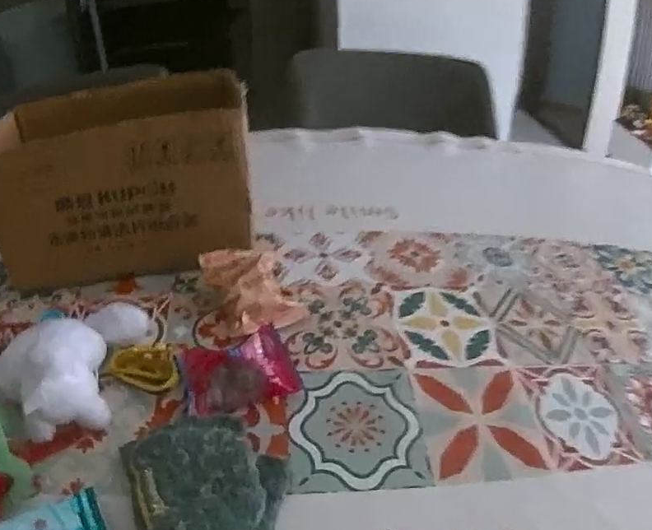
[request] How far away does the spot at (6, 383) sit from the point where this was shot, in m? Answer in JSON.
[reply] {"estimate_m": 0.29}
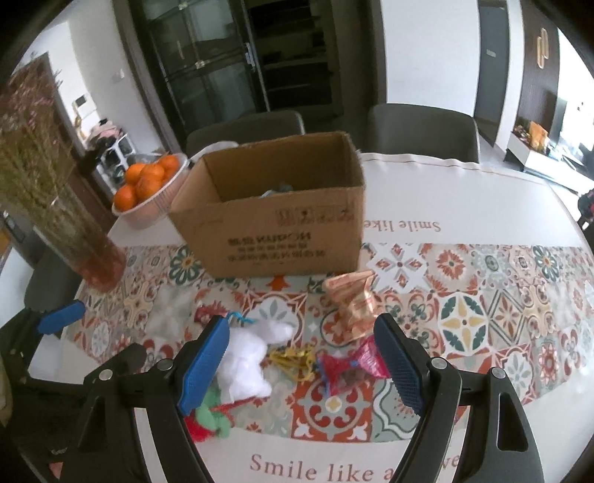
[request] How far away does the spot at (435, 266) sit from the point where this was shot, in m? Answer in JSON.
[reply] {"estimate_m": 0.31}
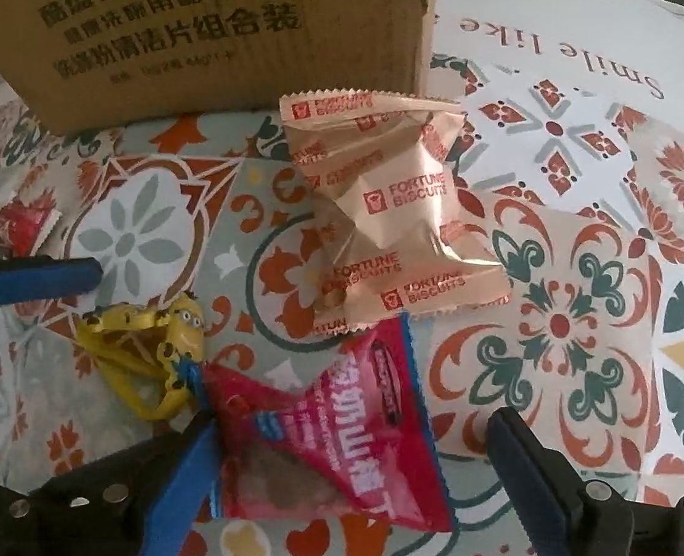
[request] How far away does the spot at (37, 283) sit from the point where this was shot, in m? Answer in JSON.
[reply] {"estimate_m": 0.12}
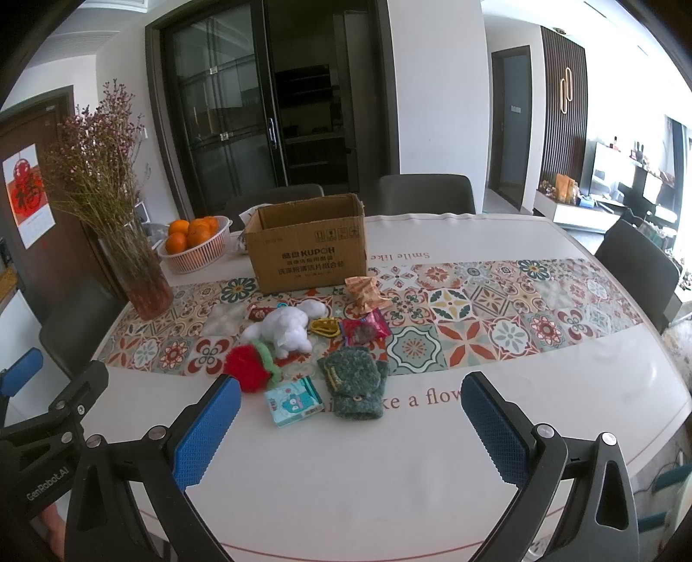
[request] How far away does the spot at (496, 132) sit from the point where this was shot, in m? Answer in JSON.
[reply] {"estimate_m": 2.93}
